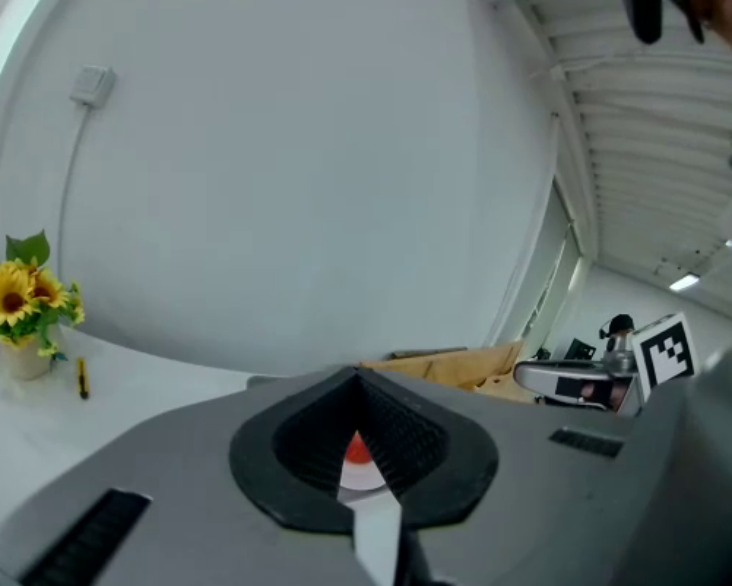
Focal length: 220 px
Operator: Can you tell how far the surface at (481, 415) is from the camera?
Robot: roughly 2.7 in
Operator: At what distance from the camera does the surface at (307, 348) appear?
Robot: roughly 26.1 in
Operator: What is the depth value of the surface at (390, 84)?
Robot: roughly 18.0 in
Operator: how much further is the surface at (348, 259) than the surface at (528, 371) from the cam
Robot: roughly 15.6 in
Operator: What depth would a depth sensor at the camera report for the surface at (422, 336)?
Robot: roughly 37.2 in
Operator: Between the surface at (481, 415) and the surface at (422, 336), what's the distance?
Robot: roughly 35.9 in
Operator: Less than 10 in from the camera: is that where the surface at (434, 228) is? (Y/N)
Robot: N
Operator: I'd like to know the distance between the surface at (434, 228) and the surface at (348, 259).
Robot: roughly 13.5 in
